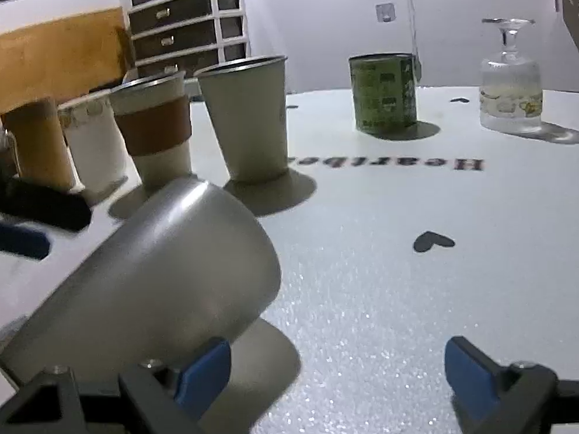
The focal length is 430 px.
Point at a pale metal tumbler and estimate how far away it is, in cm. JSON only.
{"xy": [247, 115], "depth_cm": 33.8}
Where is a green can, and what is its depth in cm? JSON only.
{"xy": [384, 94], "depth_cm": 44.1}
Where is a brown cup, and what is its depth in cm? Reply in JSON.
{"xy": [37, 143], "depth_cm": 38.9}
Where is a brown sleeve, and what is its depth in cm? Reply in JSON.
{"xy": [154, 128], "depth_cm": 36.5}
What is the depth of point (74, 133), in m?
0.380
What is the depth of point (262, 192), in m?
0.352
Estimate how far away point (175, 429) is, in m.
0.065
